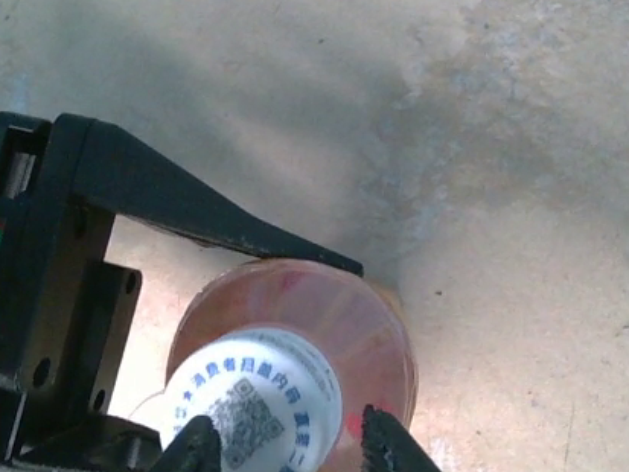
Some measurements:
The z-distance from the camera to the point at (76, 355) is 179 millimetres.
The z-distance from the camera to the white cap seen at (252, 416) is 99 millimetres.
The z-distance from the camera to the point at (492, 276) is 280 millimetres.
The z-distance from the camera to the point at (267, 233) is 156 millimetres.
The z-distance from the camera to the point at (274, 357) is 100 millimetres.
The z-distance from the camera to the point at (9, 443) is 152 millimetres.
